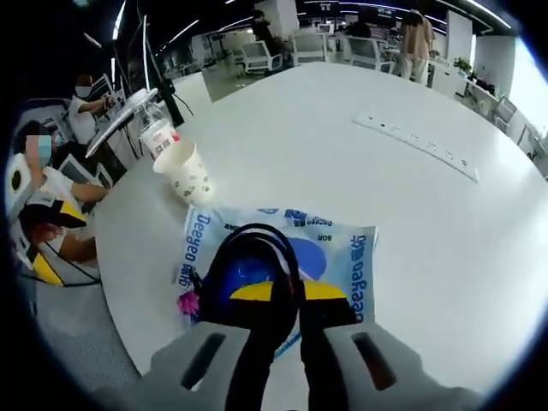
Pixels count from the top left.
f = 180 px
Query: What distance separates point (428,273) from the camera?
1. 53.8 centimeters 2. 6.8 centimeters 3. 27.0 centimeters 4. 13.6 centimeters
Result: 4. 13.6 centimeters
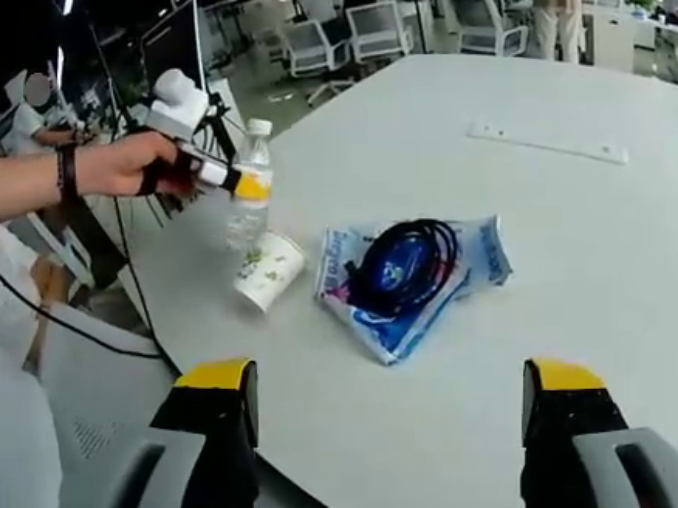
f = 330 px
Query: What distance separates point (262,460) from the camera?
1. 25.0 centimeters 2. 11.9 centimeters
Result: 1. 25.0 centimeters
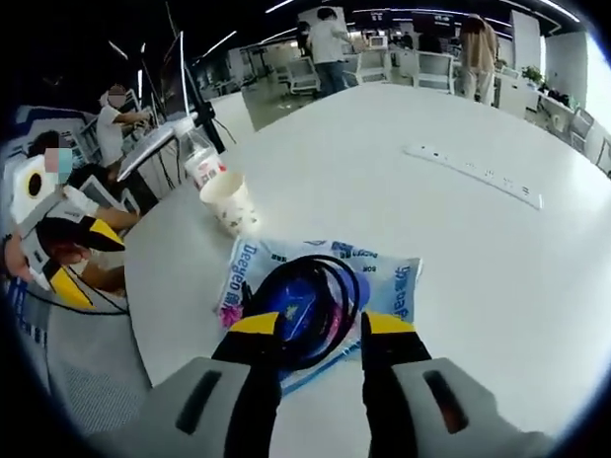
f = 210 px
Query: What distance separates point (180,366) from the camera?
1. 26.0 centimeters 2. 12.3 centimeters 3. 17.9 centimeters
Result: 3. 17.9 centimeters
